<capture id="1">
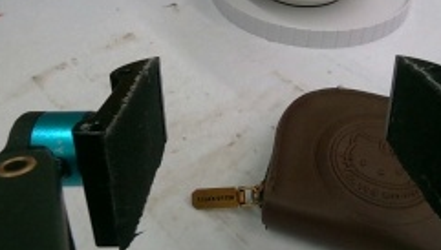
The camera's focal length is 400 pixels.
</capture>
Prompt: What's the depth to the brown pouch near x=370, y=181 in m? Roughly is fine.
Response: 0.17m

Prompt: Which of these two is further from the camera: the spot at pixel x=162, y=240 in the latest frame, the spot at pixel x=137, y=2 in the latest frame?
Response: the spot at pixel x=137, y=2 in the latest frame

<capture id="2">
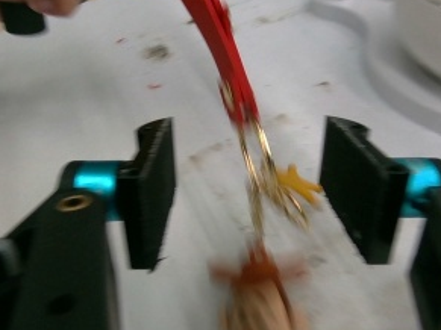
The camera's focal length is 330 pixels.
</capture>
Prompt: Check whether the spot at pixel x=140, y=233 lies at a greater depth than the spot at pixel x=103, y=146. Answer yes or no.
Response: no

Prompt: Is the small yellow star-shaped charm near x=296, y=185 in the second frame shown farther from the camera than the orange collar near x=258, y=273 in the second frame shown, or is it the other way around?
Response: the small yellow star-shaped charm

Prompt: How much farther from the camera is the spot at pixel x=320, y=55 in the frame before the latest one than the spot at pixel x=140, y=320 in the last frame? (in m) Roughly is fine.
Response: 0.12m

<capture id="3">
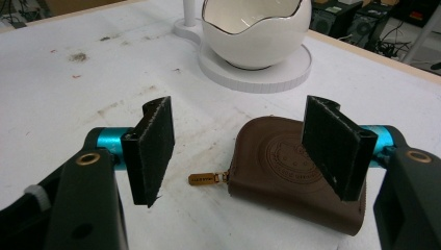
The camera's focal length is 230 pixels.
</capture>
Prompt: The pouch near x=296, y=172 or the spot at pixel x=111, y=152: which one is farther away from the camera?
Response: the pouch near x=296, y=172

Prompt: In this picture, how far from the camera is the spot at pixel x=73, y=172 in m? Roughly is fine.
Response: 0.06m

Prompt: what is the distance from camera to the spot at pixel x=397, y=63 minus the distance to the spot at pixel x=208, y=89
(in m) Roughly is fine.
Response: 0.06m

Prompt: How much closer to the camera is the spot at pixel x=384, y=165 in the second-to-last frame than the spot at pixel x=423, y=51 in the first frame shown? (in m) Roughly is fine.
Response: 0.19m

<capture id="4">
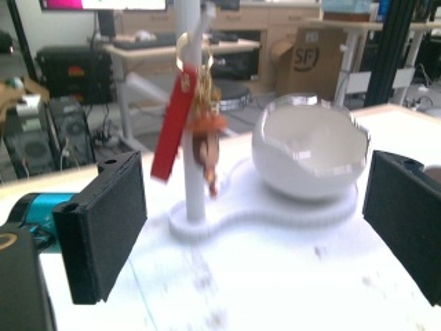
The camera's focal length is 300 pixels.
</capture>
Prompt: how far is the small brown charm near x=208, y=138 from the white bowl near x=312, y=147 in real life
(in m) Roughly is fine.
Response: 0.20m

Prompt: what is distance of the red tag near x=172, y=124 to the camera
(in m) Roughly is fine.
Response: 0.25m

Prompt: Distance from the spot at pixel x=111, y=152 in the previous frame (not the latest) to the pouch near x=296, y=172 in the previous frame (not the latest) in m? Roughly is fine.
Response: 0.14m

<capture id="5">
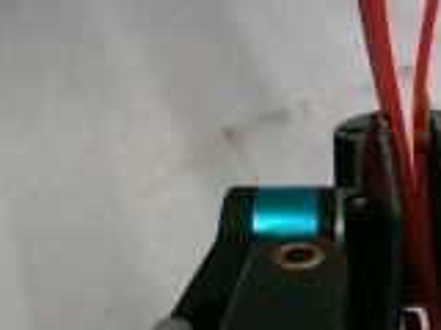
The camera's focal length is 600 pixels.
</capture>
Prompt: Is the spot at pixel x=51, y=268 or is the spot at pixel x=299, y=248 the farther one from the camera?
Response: the spot at pixel x=51, y=268

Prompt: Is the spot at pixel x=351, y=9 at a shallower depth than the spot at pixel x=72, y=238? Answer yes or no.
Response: no

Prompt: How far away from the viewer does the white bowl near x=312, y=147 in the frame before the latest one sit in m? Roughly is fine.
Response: 0.40m

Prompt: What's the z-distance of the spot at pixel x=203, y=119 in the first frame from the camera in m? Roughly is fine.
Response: 0.23m

